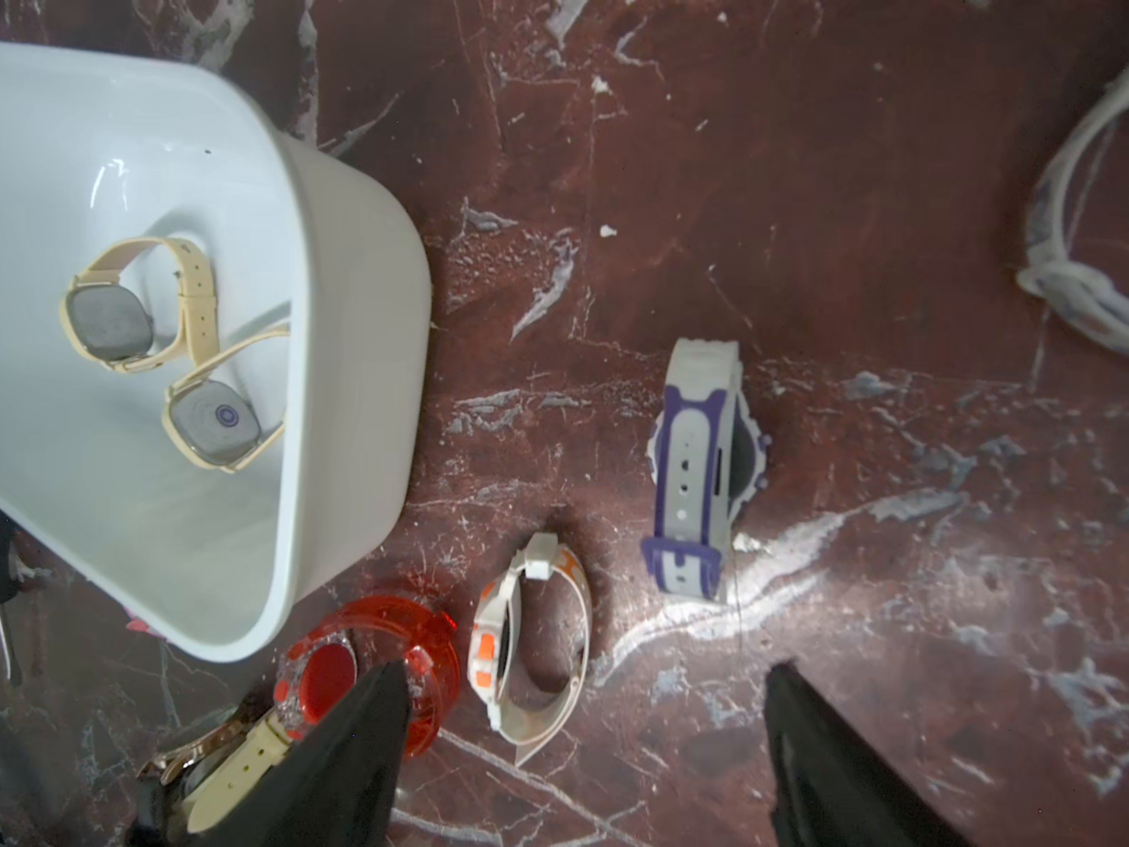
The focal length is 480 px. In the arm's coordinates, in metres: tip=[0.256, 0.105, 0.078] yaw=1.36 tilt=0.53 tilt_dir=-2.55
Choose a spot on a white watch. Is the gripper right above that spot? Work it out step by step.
White watch: at (1064, 284)
Where the gripper would land: (661, 557)
Offset right in the image: about 0.088 m
Offset up in the image: about 0.075 m
Image right, in the arm's axes = (cos(yaw), sin(yaw)) = (cos(1.36), sin(1.36)) = (0.209, 0.978)
Image up, in the arm's axes = (-sin(yaw), cos(yaw)) = (-0.978, 0.209)
Move = offset right * image right + offset up * image up = 0.088 * (0.209, 0.978) + 0.075 * (-0.978, 0.209) = (-0.055, 0.102) m
New position = tip + move = (0.256, 0.105) + (-0.055, 0.102) = (0.201, 0.207) m
Length of the move = sqrt((-0.055)^2 + 0.102^2) = 0.116 m
Lined up (within 0.02 m)? 0.116 >= 0.02, so no
